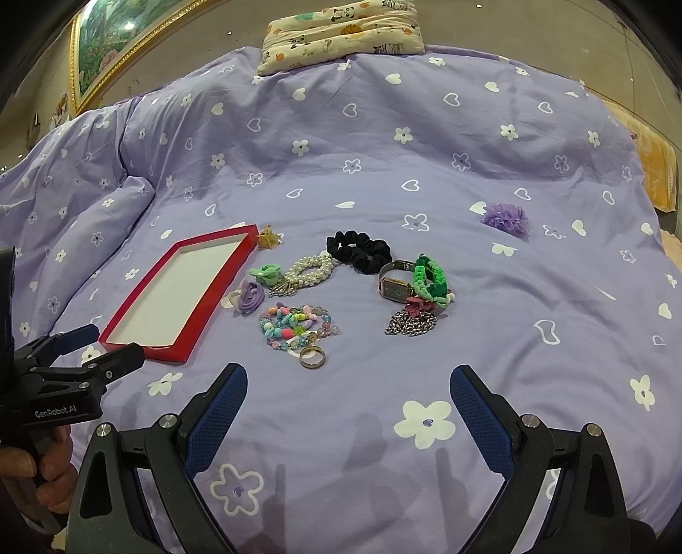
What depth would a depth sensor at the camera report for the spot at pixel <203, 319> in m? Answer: 0.290 m.
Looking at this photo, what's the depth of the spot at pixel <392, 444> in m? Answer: 0.151 m.
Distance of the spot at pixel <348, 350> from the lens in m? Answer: 0.237 m.
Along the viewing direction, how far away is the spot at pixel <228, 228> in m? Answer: 0.528 m.
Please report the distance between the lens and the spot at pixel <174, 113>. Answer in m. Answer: 0.526 m.
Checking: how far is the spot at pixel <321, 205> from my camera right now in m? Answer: 0.481 m.
